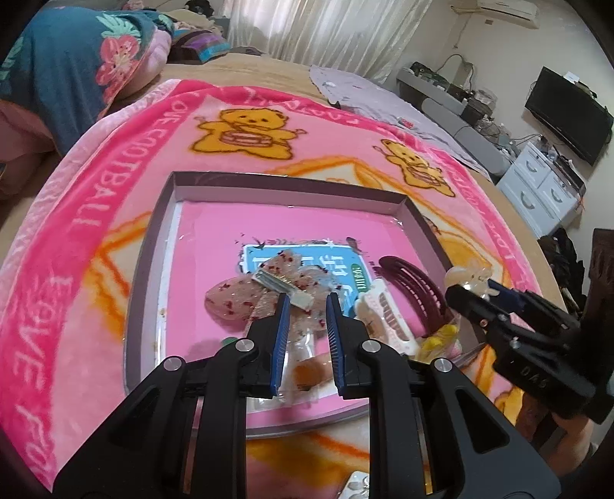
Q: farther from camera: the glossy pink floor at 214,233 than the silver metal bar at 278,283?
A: Yes
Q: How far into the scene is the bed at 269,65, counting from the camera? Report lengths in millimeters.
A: 905 millimeters
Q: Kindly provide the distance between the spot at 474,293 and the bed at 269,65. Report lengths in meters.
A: 1.229 meters
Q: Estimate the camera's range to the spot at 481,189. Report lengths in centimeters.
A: 58.0 centimeters
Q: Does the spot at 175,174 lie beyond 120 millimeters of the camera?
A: Yes
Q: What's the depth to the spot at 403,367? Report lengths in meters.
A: 0.064 meters
